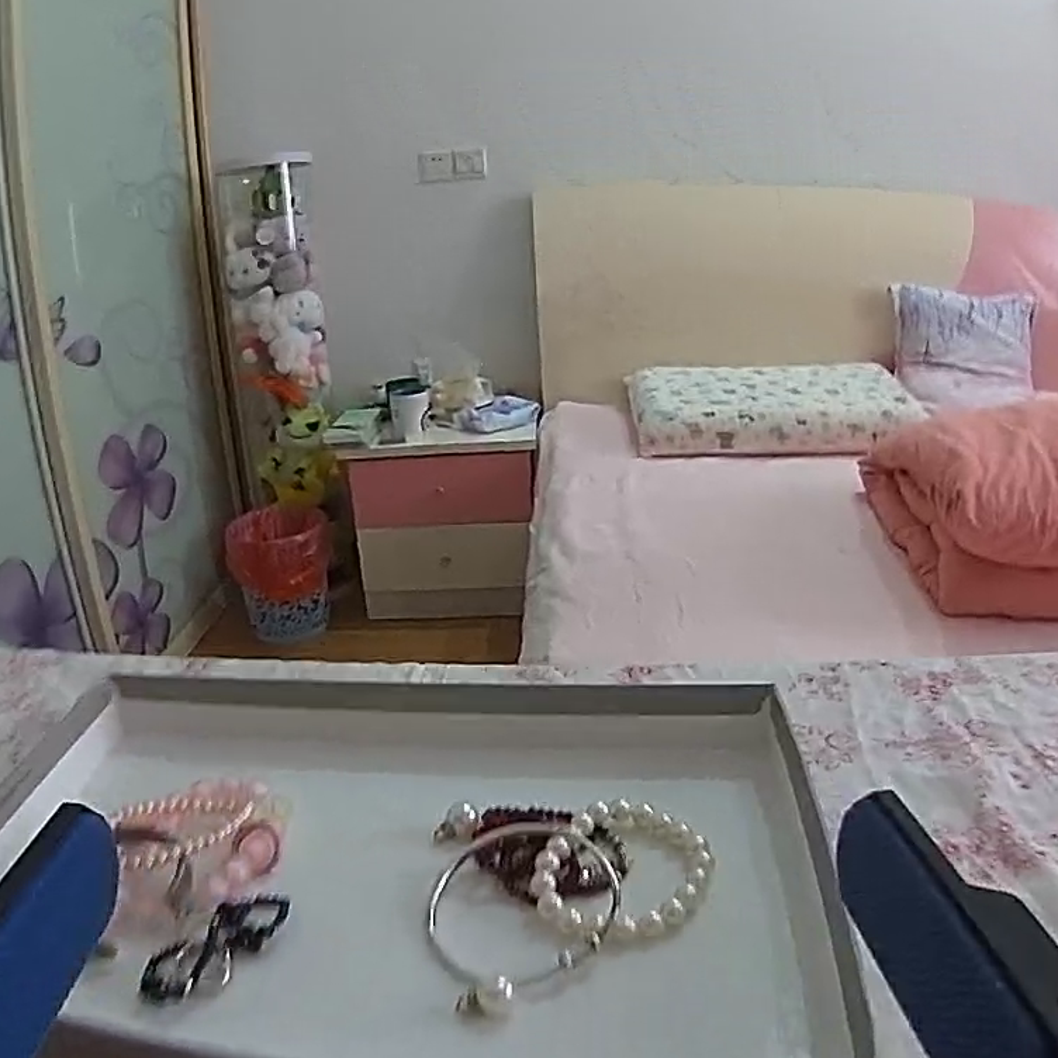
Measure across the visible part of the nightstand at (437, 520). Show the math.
True span ≈ 46.7 cm
Opposite edges: (435, 426), (441, 616)
Apparent span = √((441 - 435)² + (616 - 426)²) = 190 px
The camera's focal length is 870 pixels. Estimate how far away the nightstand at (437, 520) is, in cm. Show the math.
Depth = focal length · true span / apparent span = 870 · 46.7 / 190 = 213.8 cm
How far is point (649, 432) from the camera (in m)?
1.79
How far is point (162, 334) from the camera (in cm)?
198.8
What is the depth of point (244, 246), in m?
2.02
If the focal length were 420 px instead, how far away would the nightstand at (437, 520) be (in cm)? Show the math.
Depth = focal length · true span / apparent span = 420 · 46.7 / 190 = 103.2 cm
